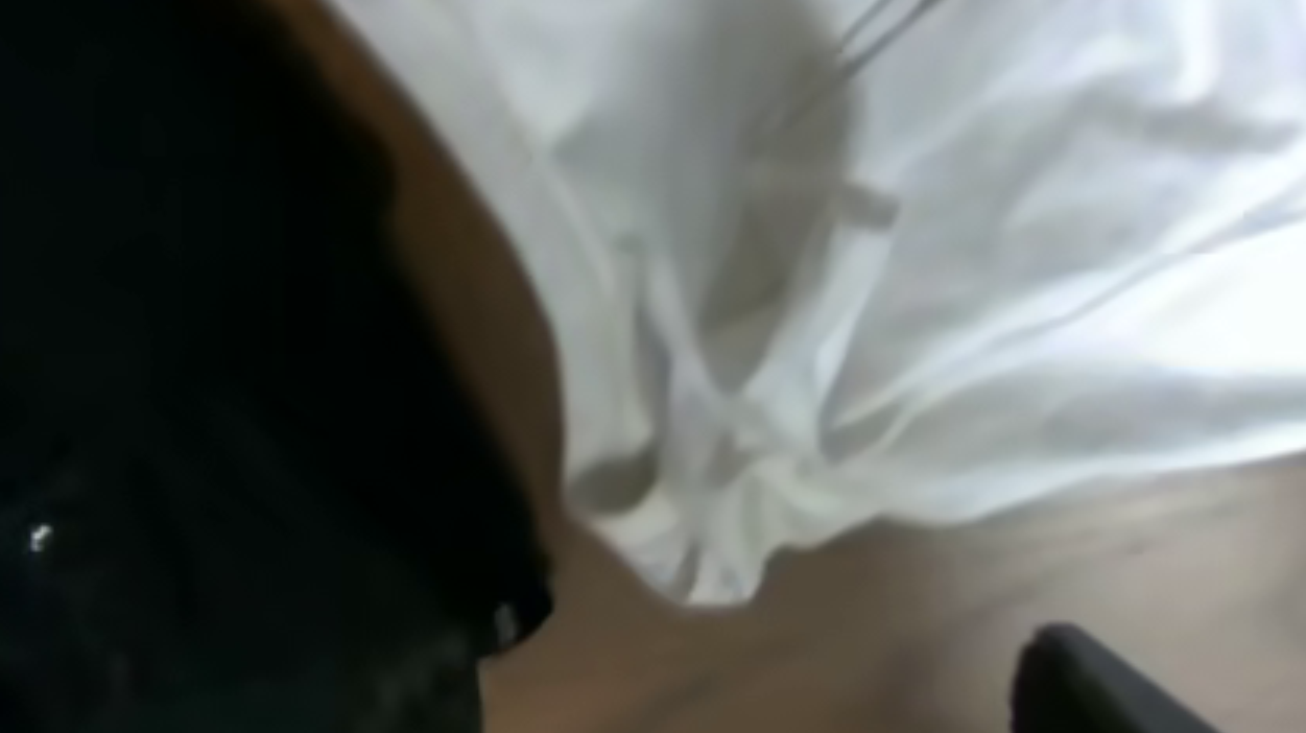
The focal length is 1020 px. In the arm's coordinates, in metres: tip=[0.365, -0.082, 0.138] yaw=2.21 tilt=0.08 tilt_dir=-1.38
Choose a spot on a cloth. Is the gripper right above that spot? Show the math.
Cloth: pixel (139, 552)
Going straight down, the gripper lands at: (791, 199)
Error right in the picture ≈ -0.139 m
Error up in the picture ≈ -0.070 m
Picture right, in the arm's axes = (cos(yaw), sin(yaw)) = (cos(2.21), sin(2.21)) = (-0.597, 0.803)
Picture up, in the arm's axes = (-sin(yaw), cos(yaw)) = (-0.803, -0.597)
Move = error right × picture right + error up × picture up = -0.139 × (-0.597, 0.803) + (-0.070) × (-0.803, -0.597) = (0.139, -0.070) m
Goal = tip + move = (0.365, -0.082) + (0.139, -0.070) = (0.504, -0.152) m
Length of the move = √(0.139² + (-0.070)²) = 0.156 m
Lined up (within 0.02 m)? 0.156 ≥ 0.02, so no
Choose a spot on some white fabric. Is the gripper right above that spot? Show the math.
White fabric: pixel (1088, 123)
Going straight down, the gripper lands at: (791, 199)
Error right in the picture ≈ 0.063 m
Error up in the picture ≈ 0.019 m
Picture right, in the arm's axes = (cos(yaw), sin(yaw)) = (cos(2.21), sin(2.21)) = (-0.597, 0.803)
Picture up, in the arm's axes = (-sin(yaw), cos(yaw)) = (-0.803, -0.597)
Move = error right × picture right + error up × picture up = 0.063 × (-0.597, 0.803) + 0.019 × (-0.803, -0.597) = (-0.053, 0.039) m
Goal = tip + move = (0.365, -0.082) + (-0.053, 0.039) = (0.312, -0.043) m
Length of the move = √((-0.053)² + 0.039²) = 0.066 m
Lined up (within 0.02 m)? 0.066 ≥ 0.02, so no
